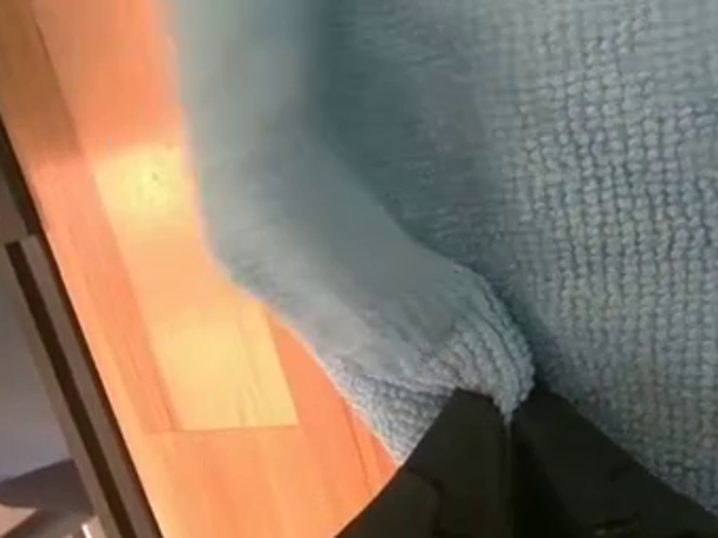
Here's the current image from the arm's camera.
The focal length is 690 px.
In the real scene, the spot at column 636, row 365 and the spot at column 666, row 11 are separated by 1.8 in, point to point.
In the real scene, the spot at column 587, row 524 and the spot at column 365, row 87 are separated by 2.9 in, point to point.
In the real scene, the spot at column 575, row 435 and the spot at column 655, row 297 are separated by 1.0 in, point to point.
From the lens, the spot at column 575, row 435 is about 3.1 in away.
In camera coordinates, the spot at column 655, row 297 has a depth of 3.6 in.
